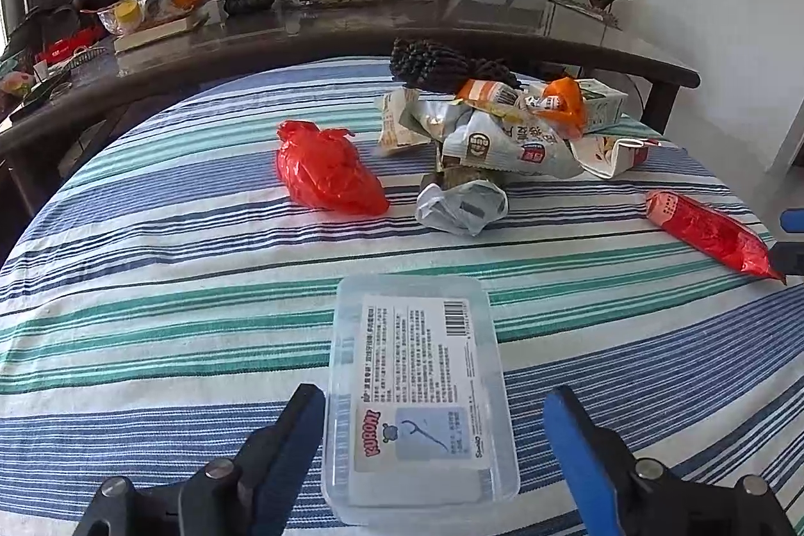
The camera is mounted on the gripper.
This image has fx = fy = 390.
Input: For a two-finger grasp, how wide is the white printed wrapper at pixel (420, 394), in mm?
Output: The white printed wrapper at pixel (420, 394): about 40 mm.
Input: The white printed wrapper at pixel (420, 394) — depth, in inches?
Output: It's 4.6 in away.
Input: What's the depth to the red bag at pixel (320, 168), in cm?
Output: The depth is 20.2 cm.
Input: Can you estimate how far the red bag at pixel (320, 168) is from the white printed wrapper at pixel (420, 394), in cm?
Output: Straight line: 14.0 cm.
